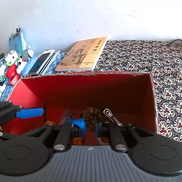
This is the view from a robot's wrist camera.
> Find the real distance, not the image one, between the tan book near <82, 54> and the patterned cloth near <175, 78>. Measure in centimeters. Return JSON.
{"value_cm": 35.8}
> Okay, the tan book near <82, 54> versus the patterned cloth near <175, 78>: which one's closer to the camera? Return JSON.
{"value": "patterned cloth"}
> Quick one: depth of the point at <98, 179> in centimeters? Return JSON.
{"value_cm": 3.3}
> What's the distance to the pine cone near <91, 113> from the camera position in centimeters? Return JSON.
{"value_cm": 20.7}
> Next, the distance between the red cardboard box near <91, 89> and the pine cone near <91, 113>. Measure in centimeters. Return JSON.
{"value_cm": 5.3}
